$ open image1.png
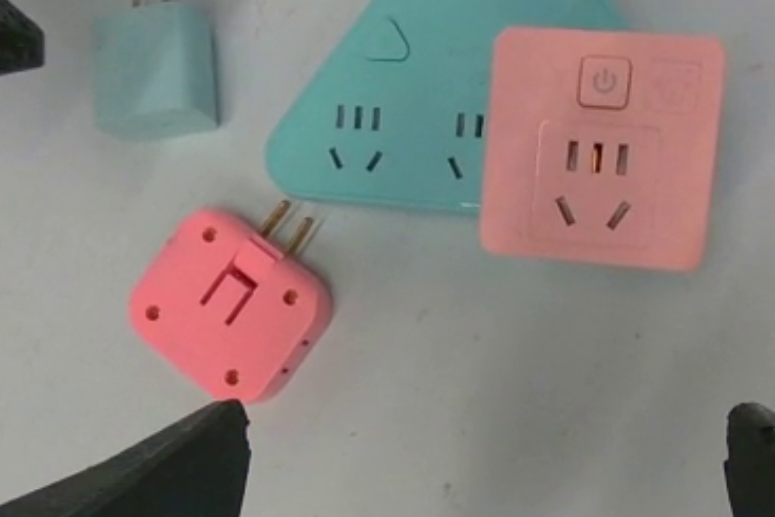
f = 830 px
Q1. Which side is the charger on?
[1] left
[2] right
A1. 1

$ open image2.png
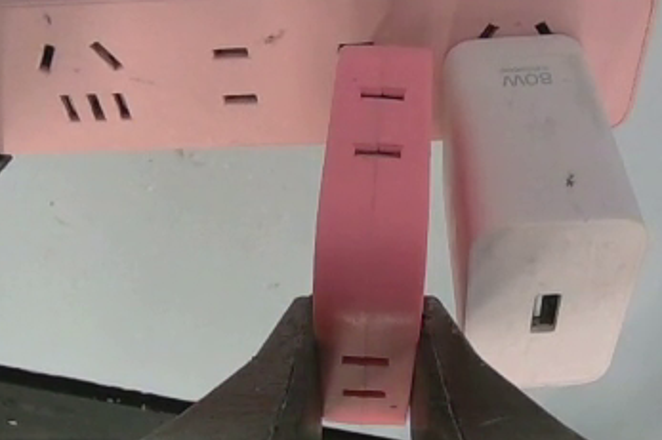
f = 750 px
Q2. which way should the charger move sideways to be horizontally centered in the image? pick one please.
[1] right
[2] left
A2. 2

